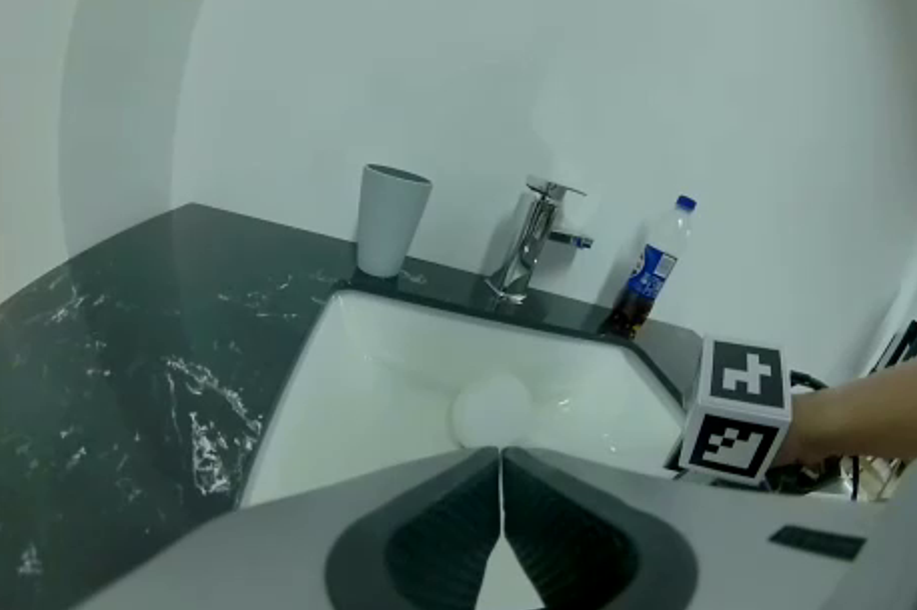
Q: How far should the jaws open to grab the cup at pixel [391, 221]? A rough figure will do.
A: 3 in
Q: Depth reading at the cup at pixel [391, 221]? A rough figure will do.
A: 13 in
